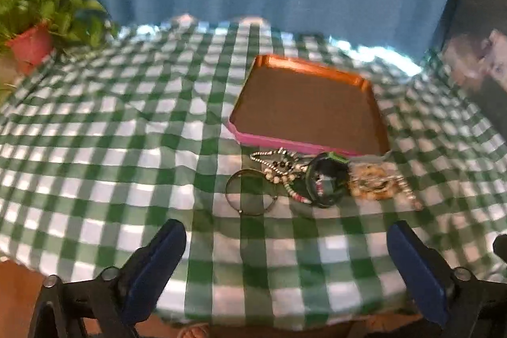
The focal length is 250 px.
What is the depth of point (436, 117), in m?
0.482
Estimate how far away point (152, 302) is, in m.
0.065
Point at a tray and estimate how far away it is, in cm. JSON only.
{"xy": [292, 103], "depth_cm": 42.2}
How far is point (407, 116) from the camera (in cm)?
45.9
